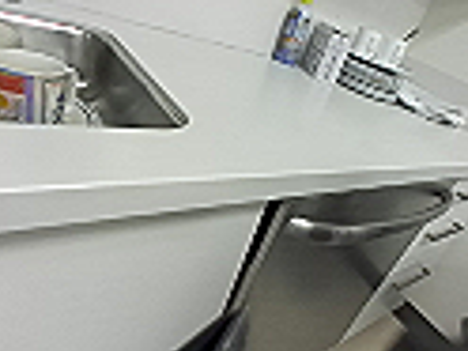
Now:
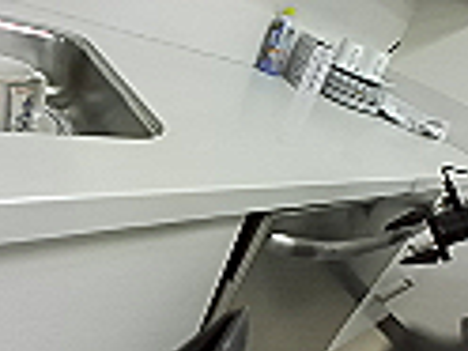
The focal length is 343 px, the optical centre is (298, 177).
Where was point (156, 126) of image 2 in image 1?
[181, 117]
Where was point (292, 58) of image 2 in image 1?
[308, 47]
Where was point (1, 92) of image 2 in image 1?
[37, 87]
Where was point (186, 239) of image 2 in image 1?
[211, 224]
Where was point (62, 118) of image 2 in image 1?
[91, 111]
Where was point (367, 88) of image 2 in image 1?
[385, 77]
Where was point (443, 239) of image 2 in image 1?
moved
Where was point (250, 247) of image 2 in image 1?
[270, 231]
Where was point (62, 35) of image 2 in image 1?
[88, 32]
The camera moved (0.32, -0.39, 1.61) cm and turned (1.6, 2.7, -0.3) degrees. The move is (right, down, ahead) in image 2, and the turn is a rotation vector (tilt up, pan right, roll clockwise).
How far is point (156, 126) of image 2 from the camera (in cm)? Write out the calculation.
Match in image 1: (181, 117)
Lens distortion: small
Corrected for the turn = (181, 117) rotated by (-1.6, -2.7, 0.3) degrees = (164, 125)
Parallax in x = 164 - 156 = 8 px, too small to triangulate
Depth by eye ~ 44.2 cm
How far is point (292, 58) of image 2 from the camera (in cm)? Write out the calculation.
Match in image 1: (308, 47)
Lens distortion: small
Corrected for the turn = (308, 47) rotated by (-1.6, -2.7, 0.3) degrees = (292, 58)
Parallax in x = 292 - 292 = 0 px, too small to triangulate
Depth by eye ~ 112.5 cm
